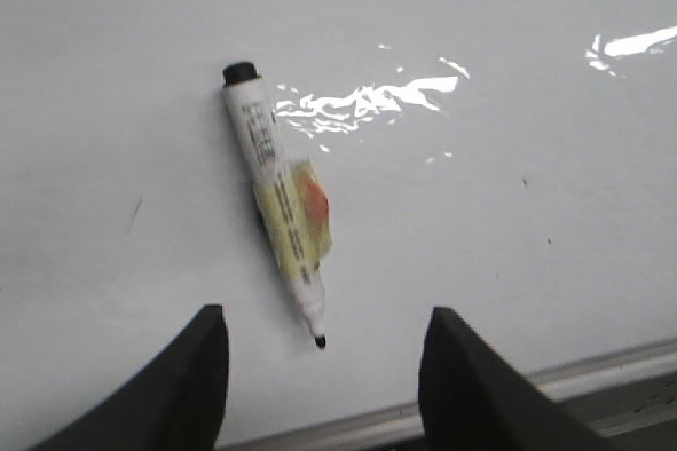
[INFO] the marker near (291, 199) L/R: Left.
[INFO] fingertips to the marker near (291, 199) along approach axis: 10.9 cm.
